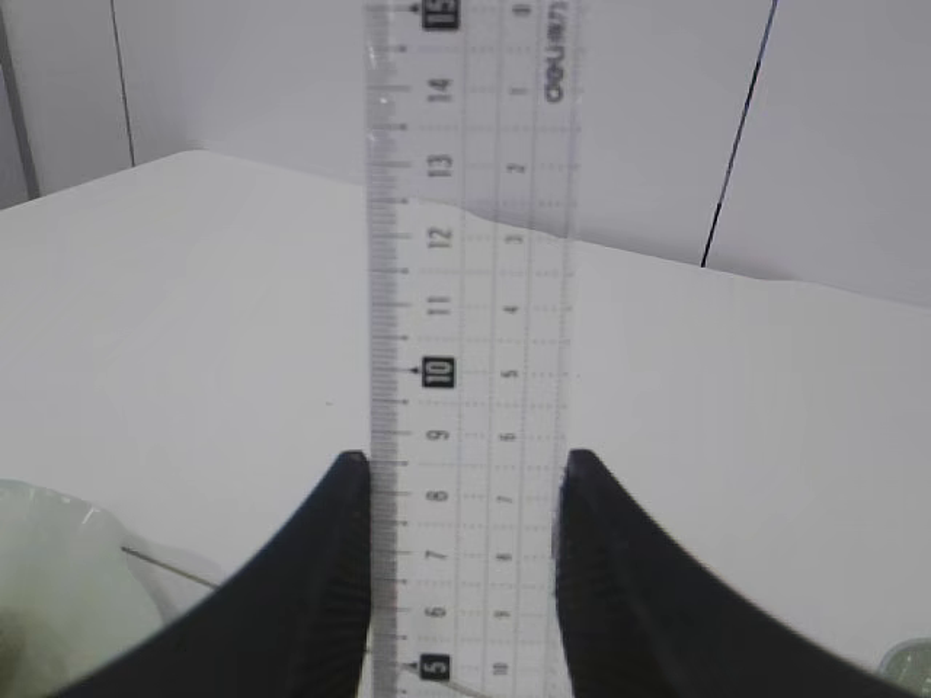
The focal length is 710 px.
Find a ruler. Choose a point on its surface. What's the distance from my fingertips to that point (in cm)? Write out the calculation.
Where the fingertips would meet: pixel (461, 470), depth ≈ 12.1 cm
Ruler: pixel (473, 80), depth ≈ 10.3 cm
Ahead = object depth − fingertip depth = 10.3 − 12.1 = -1.8 cm
Right of the fingertips ≈ 0.2 cm
Down from the fingertips ≈ -6.0 cm
Total distance = √(ahead² + right² + down²) = √((-1.8)² + 0.2² + (-6.0)²) = 6.3 cm
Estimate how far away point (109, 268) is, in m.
0.669
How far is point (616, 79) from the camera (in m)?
0.741
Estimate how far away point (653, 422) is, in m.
0.519
